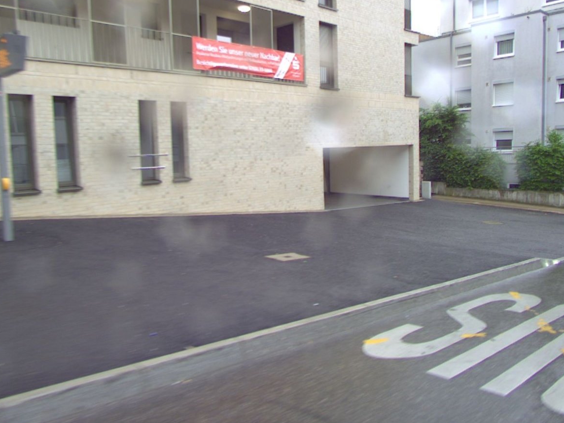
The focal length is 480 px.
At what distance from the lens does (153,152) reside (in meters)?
12.9

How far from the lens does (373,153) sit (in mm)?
24782

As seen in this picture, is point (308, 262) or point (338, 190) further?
point (338, 190)

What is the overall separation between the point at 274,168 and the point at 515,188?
675 inches

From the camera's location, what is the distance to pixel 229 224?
39.4 ft

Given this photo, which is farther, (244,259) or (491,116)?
(491,116)

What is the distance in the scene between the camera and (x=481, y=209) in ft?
67.7

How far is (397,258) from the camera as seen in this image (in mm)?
9008

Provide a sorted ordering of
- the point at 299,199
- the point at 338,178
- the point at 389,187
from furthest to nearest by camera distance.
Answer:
the point at 338,178 → the point at 389,187 → the point at 299,199

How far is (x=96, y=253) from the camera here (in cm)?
722

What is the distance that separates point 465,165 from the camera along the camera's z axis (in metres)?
29.2

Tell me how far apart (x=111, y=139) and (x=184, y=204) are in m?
2.83

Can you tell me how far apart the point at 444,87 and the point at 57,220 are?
95.5 ft

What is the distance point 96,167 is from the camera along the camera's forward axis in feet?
37.7

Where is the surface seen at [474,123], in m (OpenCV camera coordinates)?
(11.84, -5.29, 30.95)

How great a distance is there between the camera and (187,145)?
44.6ft

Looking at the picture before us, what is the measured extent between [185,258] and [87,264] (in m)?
1.53

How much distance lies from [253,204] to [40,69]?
24.6 feet

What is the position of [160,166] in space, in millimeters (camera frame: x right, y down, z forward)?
(-3323, -1169, 12845)

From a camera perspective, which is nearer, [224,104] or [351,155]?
[224,104]

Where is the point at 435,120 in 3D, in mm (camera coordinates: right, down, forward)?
(9246, -5320, 29955)

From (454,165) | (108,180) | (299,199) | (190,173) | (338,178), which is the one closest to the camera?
(108,180)

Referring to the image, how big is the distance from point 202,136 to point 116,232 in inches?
211
